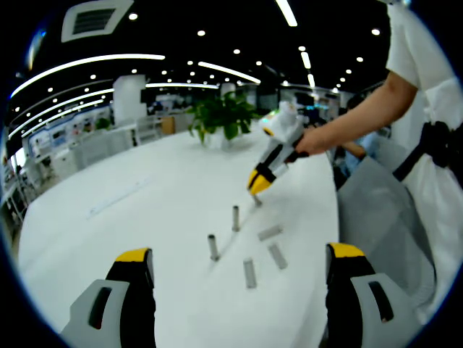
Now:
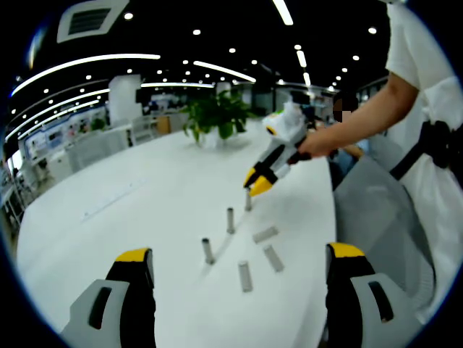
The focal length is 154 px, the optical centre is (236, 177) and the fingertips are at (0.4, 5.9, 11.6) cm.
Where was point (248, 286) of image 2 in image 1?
[252, 283]
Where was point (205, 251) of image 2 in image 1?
[210, 248]
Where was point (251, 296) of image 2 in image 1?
[255, 293]
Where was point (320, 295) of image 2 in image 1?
[321, 294]
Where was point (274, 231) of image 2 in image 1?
[279, 229]
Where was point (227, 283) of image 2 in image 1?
[232, 280]
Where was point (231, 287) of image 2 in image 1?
[235, 284]
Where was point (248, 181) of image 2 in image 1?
[251, 181]
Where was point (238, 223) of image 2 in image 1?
[243, 221]
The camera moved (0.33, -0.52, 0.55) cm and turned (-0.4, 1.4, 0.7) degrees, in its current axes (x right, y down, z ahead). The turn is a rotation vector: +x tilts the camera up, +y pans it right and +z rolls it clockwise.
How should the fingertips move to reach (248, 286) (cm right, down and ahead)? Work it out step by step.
Match in image 1: (252, 283)
Lens distortion: too large to triangulate
Estimated depth: about 18.7 cm
Right of the camera: about 1.8 cm
Down from the camera: about 16.2 cm
From the fingertips = (right, down, depth) - fingertips = (1.8, 16.2, 18.7) - (0.4, 5.9, 11.6) = (1.4, 10.3, 7.1) cm
Would the fingertips close on that exact spot? no
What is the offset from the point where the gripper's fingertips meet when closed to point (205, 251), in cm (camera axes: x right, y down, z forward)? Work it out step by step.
Match in image 1: (210, 248)
Lens distortion: small
With the camera's turn undone = (210, 248) rotated by (0.4, -1.4, -0.7) degrees = (207, 247)
Parallax in y = 247 - 251 = -4 px, too small to triangulate
Estimated depth: about 21.1 cm
Right of the camera: about -4.8 cm
Down from the camera: about 11.2 cm
From the fingertips = (right, down, depth) - fingertips = (-4.8, 11.2, 21.1) - (0.4, 5.9, 11.6) = (-5.2, 5.3, 9.5) cm
Would the fingertips close on that exact spot? no
